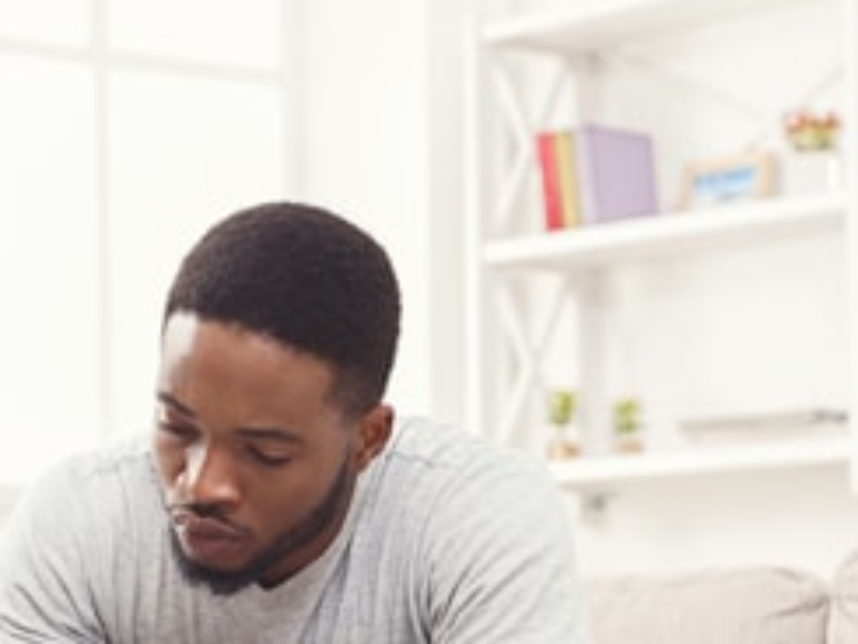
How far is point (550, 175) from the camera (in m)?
4.875
